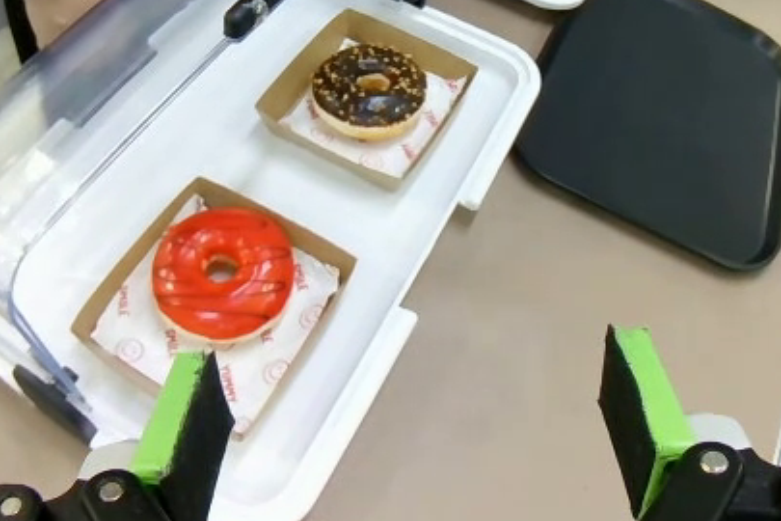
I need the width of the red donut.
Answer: 9.2 centimeters.
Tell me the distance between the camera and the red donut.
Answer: 44.7 centimeters.
